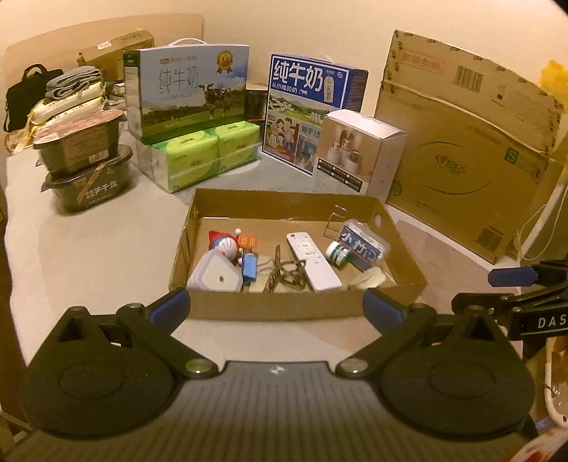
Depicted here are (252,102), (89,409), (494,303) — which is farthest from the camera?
(252,102)

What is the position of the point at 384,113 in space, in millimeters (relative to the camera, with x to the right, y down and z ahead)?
(234, -243, 505)

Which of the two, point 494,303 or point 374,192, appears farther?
point 374,192

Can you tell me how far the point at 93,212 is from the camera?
44.7cm

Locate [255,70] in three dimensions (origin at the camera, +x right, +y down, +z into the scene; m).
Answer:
(-0.127, -0.906, 1.364)

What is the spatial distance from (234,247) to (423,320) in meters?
0.319

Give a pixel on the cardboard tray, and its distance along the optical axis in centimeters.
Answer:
(277,306), 30.3 centimeters

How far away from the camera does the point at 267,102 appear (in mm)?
641

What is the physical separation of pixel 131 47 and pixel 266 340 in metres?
1.441

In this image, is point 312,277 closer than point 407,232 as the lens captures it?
Yes

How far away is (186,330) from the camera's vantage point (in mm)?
301

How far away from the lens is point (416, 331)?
73mm

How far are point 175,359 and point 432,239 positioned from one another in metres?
0.576

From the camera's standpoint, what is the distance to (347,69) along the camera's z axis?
46.3 centimetres

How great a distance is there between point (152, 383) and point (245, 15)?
68.72 inches

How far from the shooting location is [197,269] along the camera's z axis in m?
0.304

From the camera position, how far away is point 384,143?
1.362 feet

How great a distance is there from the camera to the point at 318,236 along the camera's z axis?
0.471m
